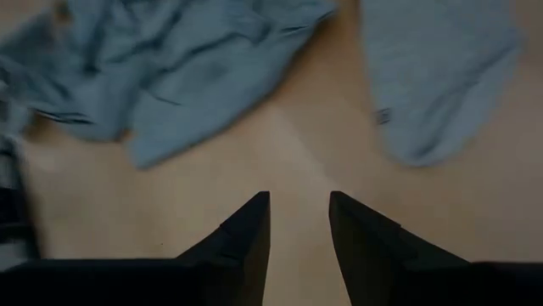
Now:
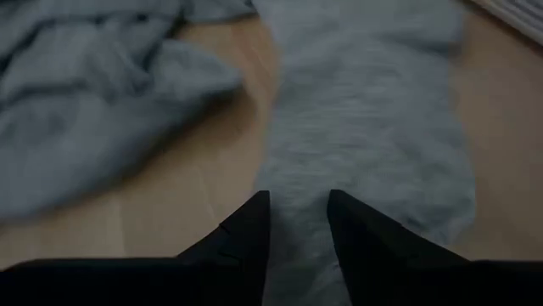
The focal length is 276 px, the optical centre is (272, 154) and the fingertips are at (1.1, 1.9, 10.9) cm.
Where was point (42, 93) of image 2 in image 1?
[204, 49]
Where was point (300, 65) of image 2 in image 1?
out of view
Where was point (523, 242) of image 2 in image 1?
out of view
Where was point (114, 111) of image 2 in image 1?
[257, 50]
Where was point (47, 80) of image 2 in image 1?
[205, 40]
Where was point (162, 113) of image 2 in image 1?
[288, 43]
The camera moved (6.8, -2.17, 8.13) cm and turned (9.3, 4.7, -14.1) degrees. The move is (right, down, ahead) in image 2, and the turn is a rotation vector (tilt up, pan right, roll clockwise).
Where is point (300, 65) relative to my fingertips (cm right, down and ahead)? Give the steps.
Same point in image 1: out of view, so can't triangulate
Depth: about 13.9 cm
Right of the camera = (x - centre x) * depth / focal length = (300 - 272) * 13.9 / 276 = 1.4 cm
Down from the camera = (y - centre y) * depth / focal length = (65 - 154) * 13.9 / 276 = -4.5 cm
From the fingertips = (right, down, depth) - fingertips = (1.4, -4.5, 13.9) - (1.1, 1.9, 10.9) = (0.3, -6.4, 3.0) cm
Would the fingertips close on that exact spot? no
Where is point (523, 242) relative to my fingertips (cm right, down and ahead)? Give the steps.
Same point in image 1: out of view, so can't triangulate
Depth: about 9.3 cm
Right of the camera = (x - centre x) * depth / focal length = (523 - 272) * 9.3 / 276 = 8.5 cm
Down from the camera = (y - centre y) * depth / focal length = (242 - 154) * 9.3 / 276 = 3.0 cm
From the fingertips = (right, down, depth) - fingertips = (8.5, 3.0, 9.3) - (1.1, 1.9, 10.9) = (7.4, 1.1, -1.6) cm
Would the fingertips close on that exact spot? no
